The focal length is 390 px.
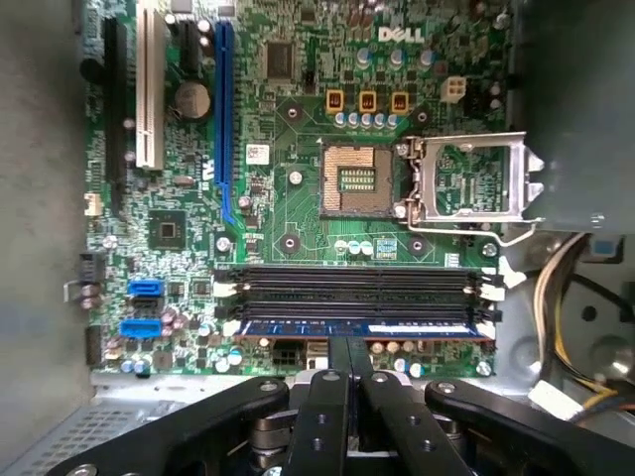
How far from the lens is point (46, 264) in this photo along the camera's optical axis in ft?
0.65

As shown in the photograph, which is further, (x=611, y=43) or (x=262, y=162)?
(x=262, y=162)

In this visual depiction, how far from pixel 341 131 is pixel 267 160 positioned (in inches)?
1.82

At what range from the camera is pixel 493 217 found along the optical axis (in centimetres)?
20.8

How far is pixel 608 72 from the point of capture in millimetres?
161

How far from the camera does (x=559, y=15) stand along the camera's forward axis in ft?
0.64

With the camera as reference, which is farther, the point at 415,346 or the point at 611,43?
the point at 415,346

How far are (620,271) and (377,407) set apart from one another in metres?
0.23

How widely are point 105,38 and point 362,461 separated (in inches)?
9.62

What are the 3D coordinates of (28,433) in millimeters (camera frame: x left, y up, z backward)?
(141, -93, -189)

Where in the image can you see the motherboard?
[299, 198]

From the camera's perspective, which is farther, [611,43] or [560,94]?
[560,94]

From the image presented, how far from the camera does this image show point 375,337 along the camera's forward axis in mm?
208

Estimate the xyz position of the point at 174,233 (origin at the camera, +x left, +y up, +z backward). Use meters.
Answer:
(0.085, 0.005, -0.230)

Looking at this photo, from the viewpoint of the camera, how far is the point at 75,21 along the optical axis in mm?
219

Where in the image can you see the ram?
[357,328]

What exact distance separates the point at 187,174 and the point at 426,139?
13.9 cm

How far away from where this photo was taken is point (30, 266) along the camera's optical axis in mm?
188

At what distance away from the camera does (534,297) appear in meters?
0.24
